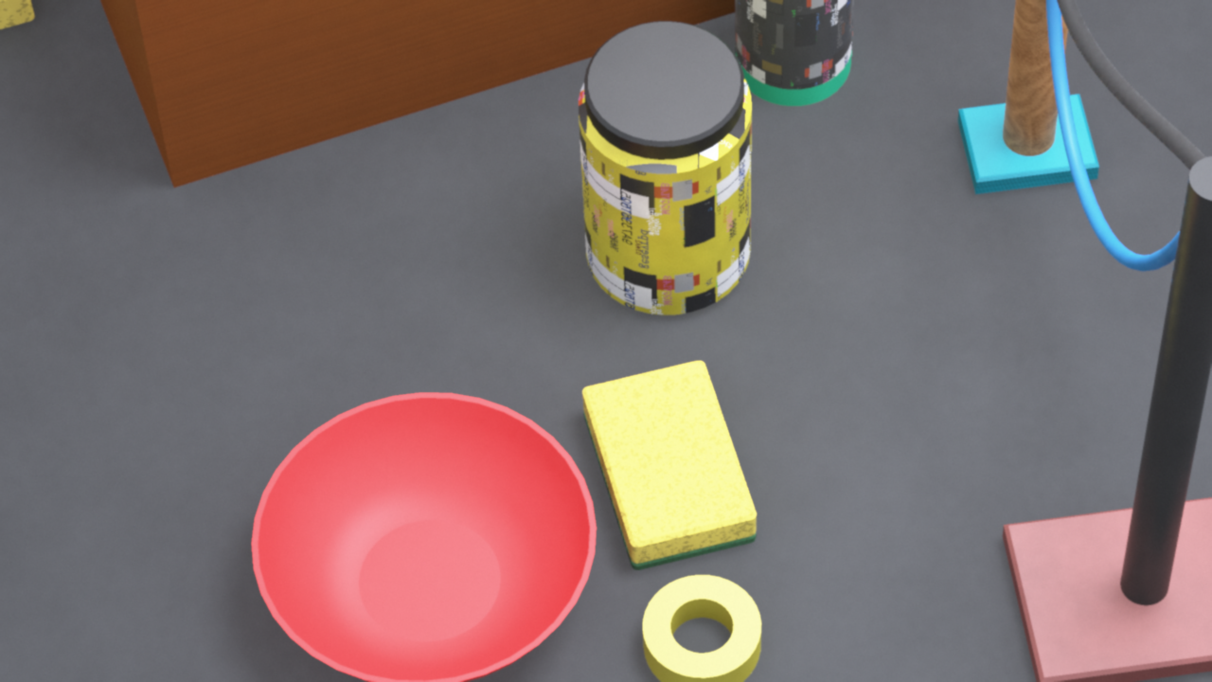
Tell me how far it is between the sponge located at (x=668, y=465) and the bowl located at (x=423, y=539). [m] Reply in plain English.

Looks like 0.13 m.

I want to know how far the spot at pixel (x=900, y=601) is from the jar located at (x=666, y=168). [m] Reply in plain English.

Approximately 0.25 m.

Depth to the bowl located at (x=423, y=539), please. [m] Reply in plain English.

About 1.89 m.

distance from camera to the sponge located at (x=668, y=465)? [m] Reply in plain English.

1.89 m or so.

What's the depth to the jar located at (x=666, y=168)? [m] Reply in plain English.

Approximately 1.87 m.

